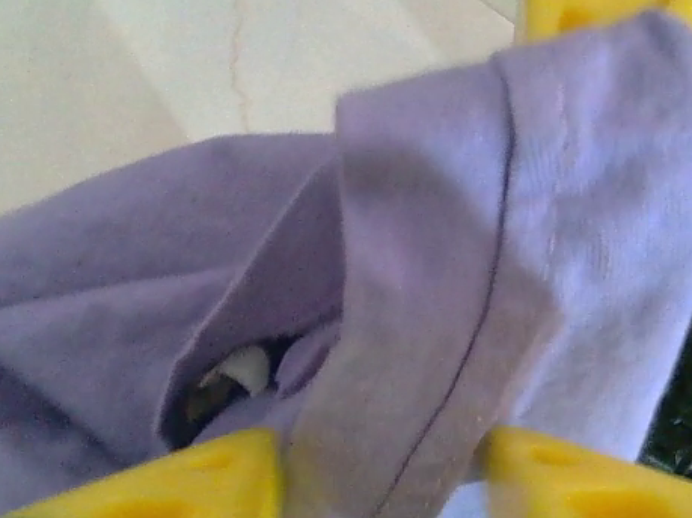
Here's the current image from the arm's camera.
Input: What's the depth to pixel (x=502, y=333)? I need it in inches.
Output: 3.0 inches
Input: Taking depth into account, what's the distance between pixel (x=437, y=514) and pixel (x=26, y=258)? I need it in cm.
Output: 14.8 centimetres
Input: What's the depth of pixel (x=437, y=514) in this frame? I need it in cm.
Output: 8.7 centimetres
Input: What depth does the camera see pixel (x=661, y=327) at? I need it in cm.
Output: 7.8 centimetres
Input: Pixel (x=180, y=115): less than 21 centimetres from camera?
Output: no
